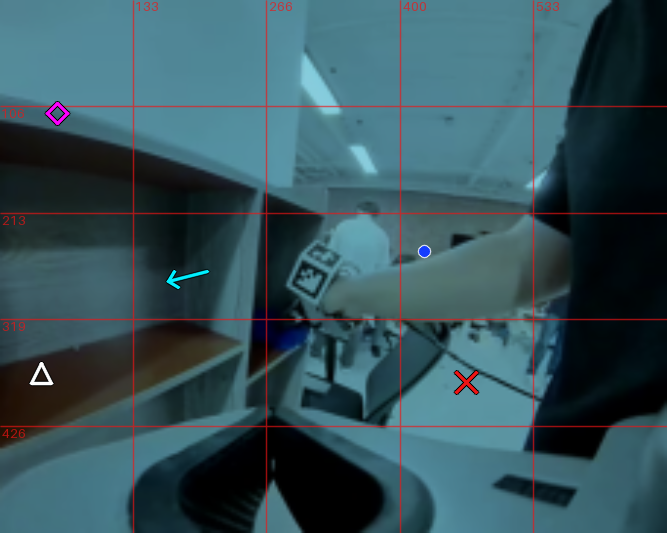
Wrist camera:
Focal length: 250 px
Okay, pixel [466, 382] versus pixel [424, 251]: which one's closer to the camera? pixel [466, 382]
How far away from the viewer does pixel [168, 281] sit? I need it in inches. 12.6 in
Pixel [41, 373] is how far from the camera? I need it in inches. 4.9 in
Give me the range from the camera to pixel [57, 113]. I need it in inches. 3.2 in
